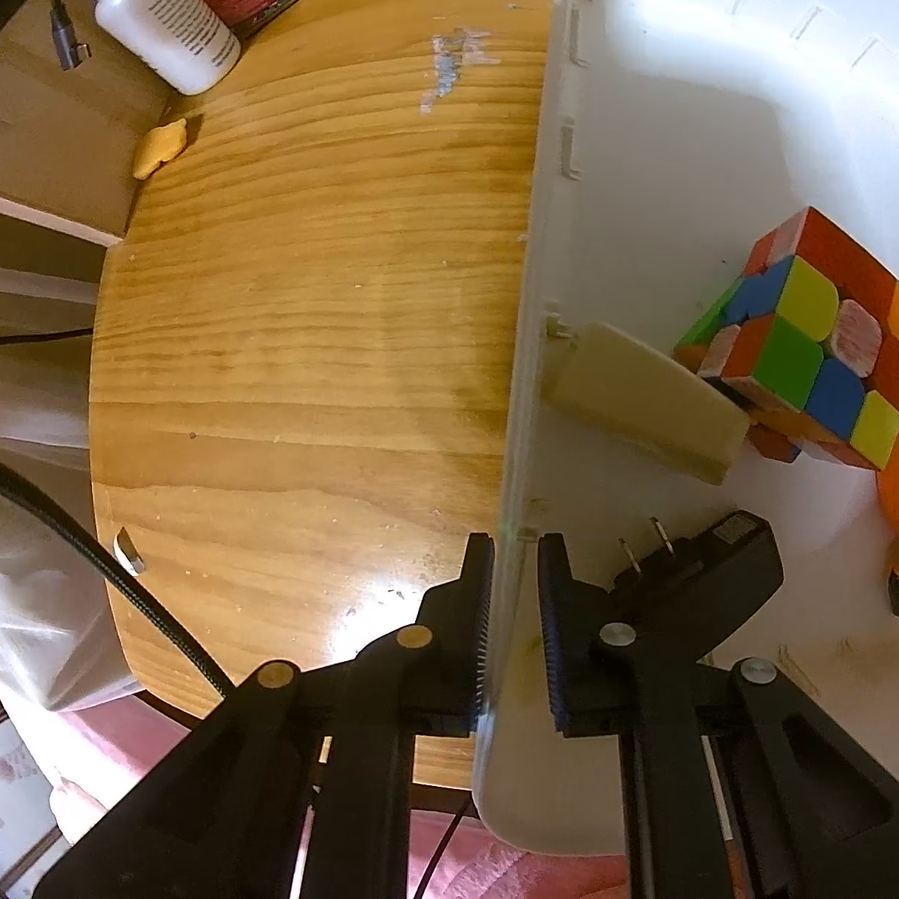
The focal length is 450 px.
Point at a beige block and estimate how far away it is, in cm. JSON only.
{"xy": [645, 397], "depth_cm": 12.9}
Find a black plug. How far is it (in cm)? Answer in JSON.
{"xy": [705, 560], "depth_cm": 14.8}
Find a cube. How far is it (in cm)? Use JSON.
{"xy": [808, 353], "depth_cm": 10.8}
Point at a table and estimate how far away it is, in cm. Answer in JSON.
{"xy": [276, 323], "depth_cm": 18.2}
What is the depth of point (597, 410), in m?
0.131
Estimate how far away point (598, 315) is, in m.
0.169
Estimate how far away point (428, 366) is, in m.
0.184
